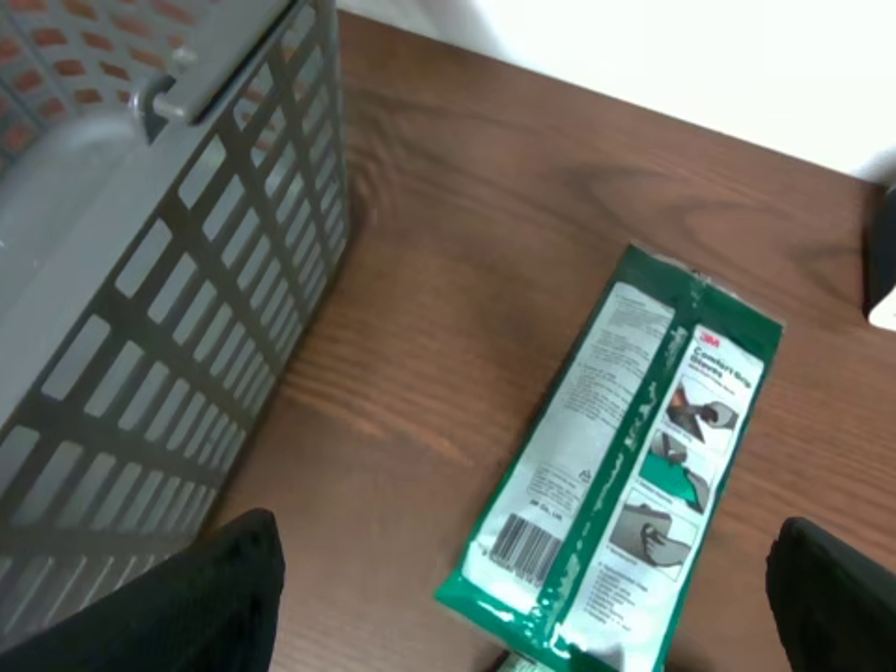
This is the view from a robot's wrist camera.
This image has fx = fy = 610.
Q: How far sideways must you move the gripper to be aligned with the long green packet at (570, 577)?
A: Right: 2.4 cm.
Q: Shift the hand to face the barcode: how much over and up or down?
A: Left: 0.4 cm and down: 20.3 cm.
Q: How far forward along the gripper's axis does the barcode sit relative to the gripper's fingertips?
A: 19.9 cm.
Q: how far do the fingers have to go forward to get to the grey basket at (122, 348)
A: 10.1 cm.
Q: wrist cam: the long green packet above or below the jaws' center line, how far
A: Down: 21.6 cm.
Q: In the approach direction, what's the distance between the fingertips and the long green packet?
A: 19.0 cm.
